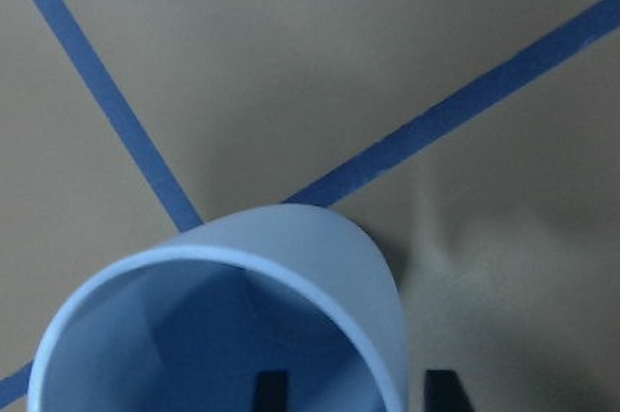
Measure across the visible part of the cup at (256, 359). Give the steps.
True size ≈ 8.4 cm
Edge pixels: (35, 359), (405, 359)
Size in the image = 405 − 35 = 370 px
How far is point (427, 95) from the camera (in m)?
0.220
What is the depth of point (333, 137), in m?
0.229
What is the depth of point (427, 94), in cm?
22.0
